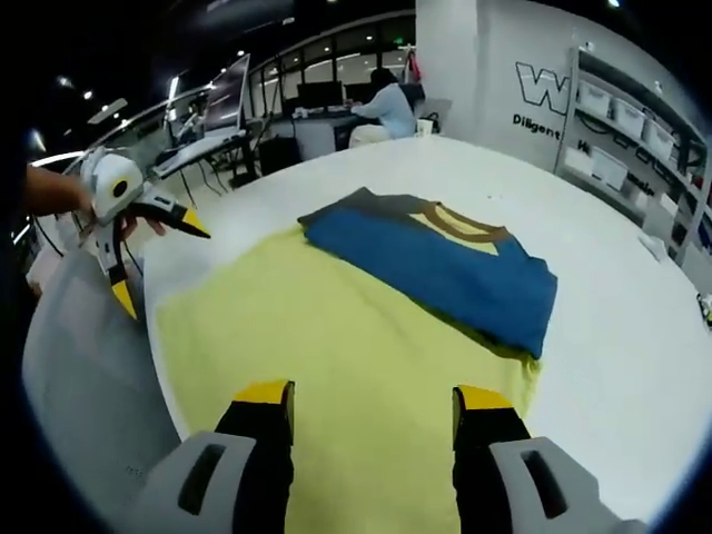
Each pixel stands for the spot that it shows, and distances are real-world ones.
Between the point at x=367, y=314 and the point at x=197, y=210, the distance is 19.2 inches.
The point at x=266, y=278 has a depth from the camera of 10.0 inches.
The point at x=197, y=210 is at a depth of 16.8 inches.
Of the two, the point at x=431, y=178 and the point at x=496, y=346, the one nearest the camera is the point at x=496, y=346.
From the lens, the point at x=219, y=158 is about 122.1 inches away.
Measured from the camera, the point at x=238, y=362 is 7.0 inches away.
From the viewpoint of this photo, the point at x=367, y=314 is 8.6 inches away.
